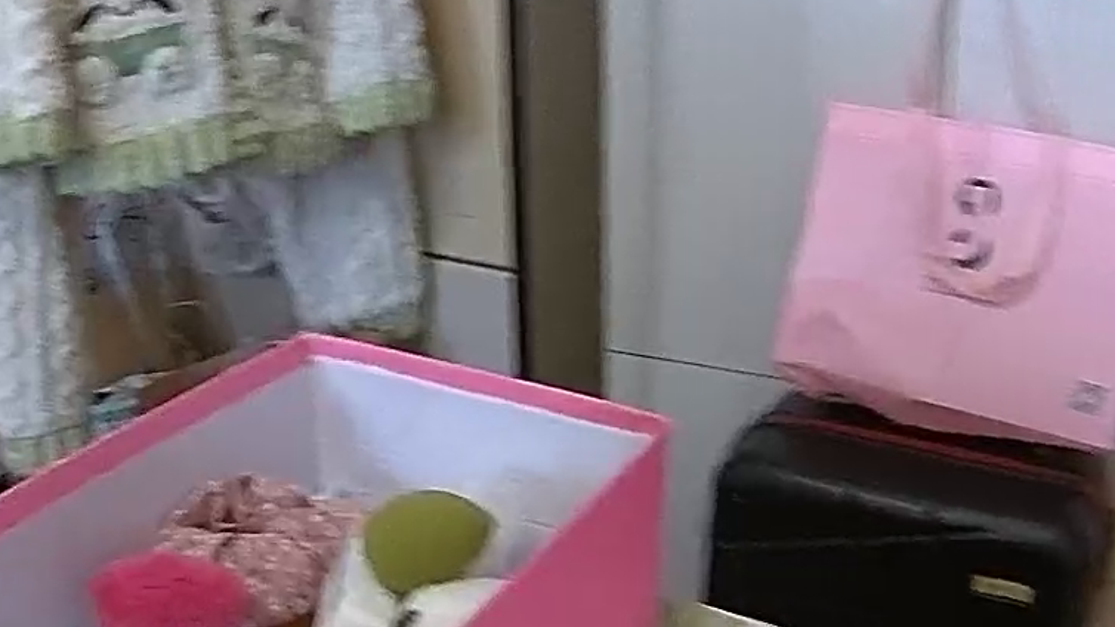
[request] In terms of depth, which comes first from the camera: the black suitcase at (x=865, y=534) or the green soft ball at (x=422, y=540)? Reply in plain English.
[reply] Checking the black suitcase at (x=865, y=534) against the green soft ball at (x=422, y=540), the one with less depth is the green soft ball.
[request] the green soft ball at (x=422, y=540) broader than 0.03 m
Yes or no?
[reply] yes
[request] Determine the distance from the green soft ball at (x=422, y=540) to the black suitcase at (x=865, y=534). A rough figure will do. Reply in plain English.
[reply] A straight line from the green soft ball at (x=422, y=540) to the black suitcase at (x=865, y=534) would be 58 cm long.
